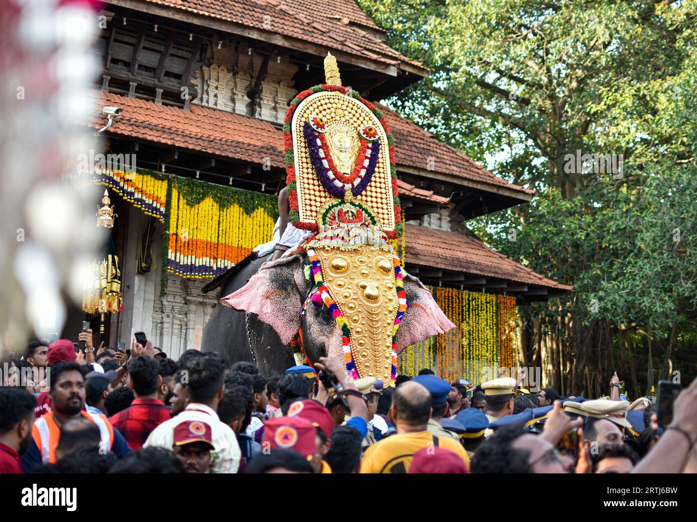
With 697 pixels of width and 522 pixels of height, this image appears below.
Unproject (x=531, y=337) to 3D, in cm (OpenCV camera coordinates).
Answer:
(431, 181, 2056)

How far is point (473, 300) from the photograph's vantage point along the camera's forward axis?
15.9 m

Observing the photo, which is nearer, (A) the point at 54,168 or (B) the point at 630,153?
(A) the point at 54,168

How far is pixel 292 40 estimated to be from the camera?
1329 centimetres

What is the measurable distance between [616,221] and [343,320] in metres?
10.4

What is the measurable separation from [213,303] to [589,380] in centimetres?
1008

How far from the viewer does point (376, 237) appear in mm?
8258

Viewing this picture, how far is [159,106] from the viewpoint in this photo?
41.1 ft

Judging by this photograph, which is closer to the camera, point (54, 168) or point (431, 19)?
point (54, 168)

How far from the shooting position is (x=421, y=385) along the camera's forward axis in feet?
12.9

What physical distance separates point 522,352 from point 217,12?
1127 cm

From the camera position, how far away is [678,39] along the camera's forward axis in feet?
56.1

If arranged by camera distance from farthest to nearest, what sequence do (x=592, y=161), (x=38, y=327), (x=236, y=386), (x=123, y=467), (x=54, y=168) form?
(x=592, y=161) > (x=38, y=327) > (x=54, y=168) > (x=236, y=386) > (x=123, y=467)

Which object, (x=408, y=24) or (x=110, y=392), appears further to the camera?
(x=408, y=24)

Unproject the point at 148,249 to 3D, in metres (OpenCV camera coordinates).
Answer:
(-2.83, -0.16, 12.35)

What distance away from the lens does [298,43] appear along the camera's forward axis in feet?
44.0

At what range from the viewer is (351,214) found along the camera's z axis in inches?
333

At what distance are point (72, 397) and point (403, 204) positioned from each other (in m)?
9.66

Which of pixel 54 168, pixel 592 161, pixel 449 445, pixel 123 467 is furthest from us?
pixel 592 161

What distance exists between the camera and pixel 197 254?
38.6 feet

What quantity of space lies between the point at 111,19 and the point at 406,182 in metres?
5.70

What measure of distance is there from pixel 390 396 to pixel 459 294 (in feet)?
30.6

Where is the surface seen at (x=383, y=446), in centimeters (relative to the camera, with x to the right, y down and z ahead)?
(15, 80, 375)
